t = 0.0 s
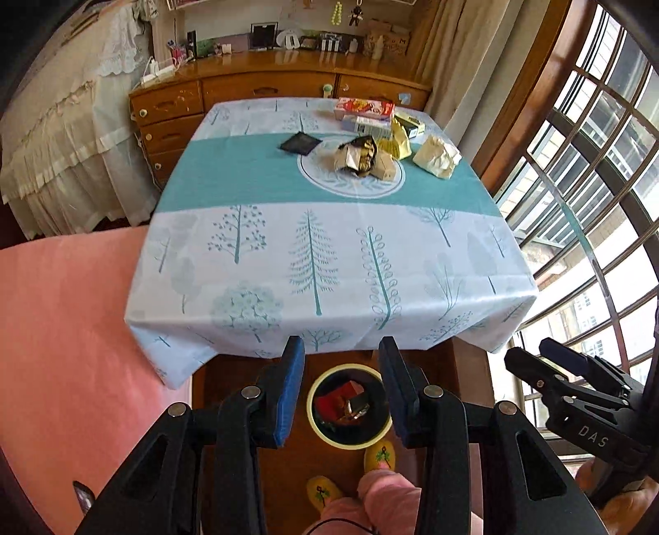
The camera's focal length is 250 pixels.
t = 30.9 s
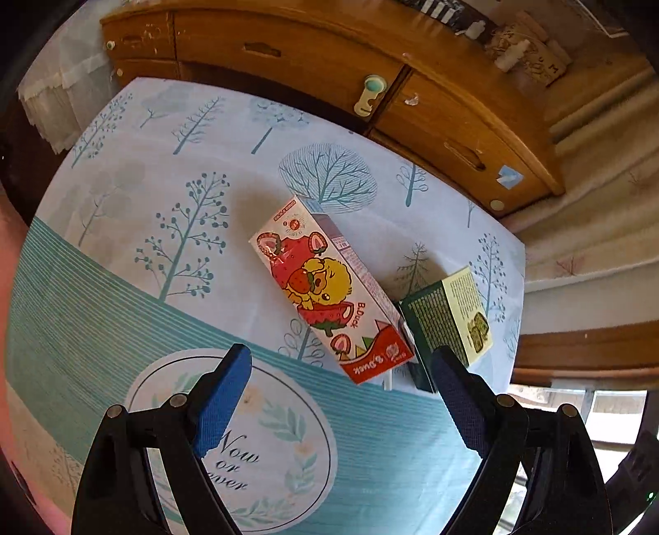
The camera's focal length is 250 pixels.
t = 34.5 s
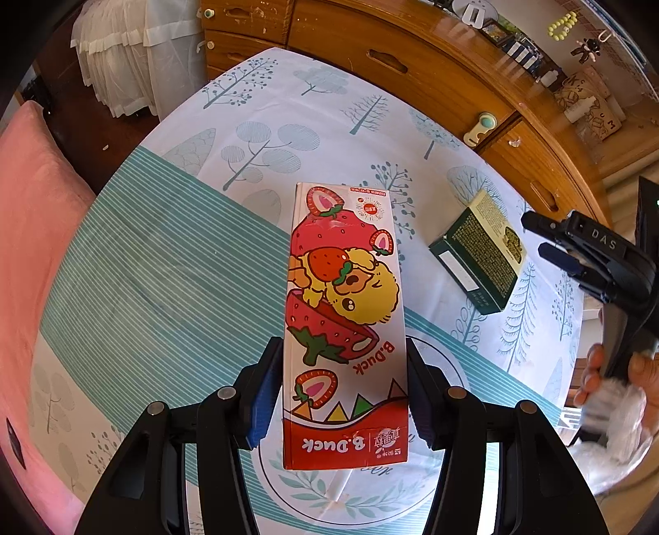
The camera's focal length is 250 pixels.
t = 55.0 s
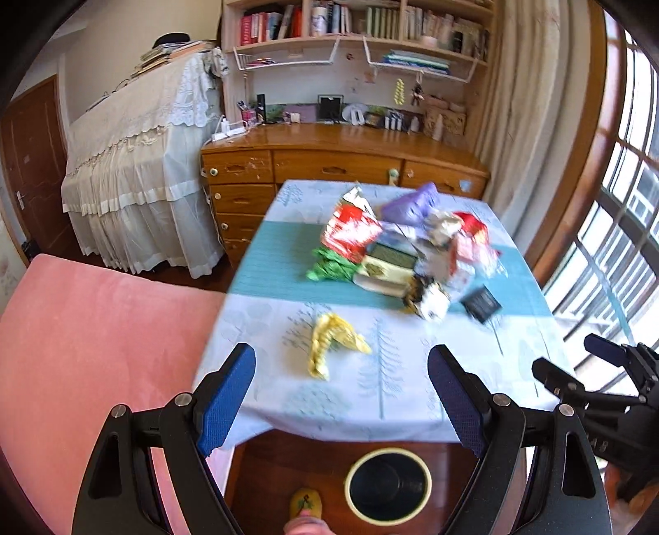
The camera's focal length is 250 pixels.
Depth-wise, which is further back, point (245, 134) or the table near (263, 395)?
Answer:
Point (245, 134)
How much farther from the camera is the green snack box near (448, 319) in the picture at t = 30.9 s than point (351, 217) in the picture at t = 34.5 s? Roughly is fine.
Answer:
7 centimetres
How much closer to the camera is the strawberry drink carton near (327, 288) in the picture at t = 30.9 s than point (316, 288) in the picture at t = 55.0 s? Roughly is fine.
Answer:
28 centimetres
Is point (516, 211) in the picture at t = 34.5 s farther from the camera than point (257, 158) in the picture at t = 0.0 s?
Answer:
No
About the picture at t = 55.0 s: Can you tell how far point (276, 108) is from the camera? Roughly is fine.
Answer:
~111 centimetres
